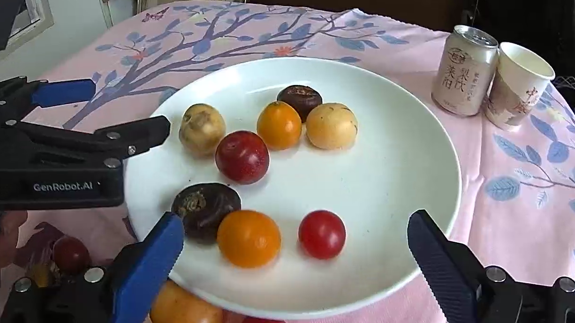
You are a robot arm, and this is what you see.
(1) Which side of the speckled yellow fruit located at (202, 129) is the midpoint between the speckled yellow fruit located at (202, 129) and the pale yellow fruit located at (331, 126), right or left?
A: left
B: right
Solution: B: right
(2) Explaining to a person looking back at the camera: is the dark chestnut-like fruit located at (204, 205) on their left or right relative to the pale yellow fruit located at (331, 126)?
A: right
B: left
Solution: A: right
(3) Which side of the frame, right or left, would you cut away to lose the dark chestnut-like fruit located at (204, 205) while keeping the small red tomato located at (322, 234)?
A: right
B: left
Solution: B: left
